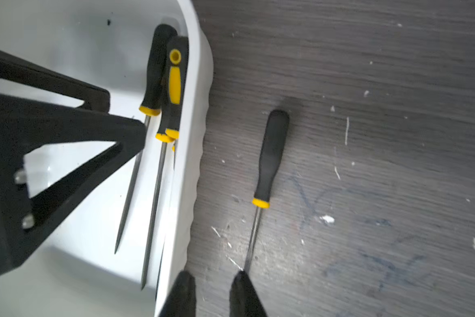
Move the jaws to point at the white storage box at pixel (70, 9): how far each way in millimetres? 108 mm to the left and 71 mm up to line up with the white storage box.
If the end effector travels 63 mm straight along where it's pointed, does it stop short of the white storage box? Reply YES or NO. YES
